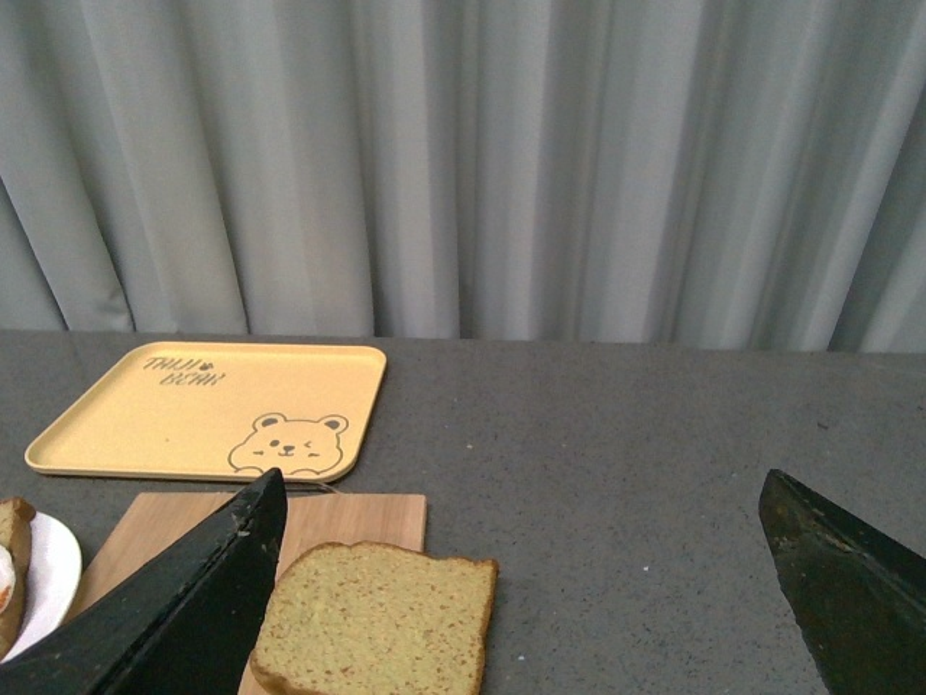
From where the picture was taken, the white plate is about 39.0 centimeters away.
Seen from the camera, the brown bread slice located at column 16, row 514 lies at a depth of 41.0 centimeters.
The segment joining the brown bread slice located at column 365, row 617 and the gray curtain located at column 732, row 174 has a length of 58.5 centimeters.
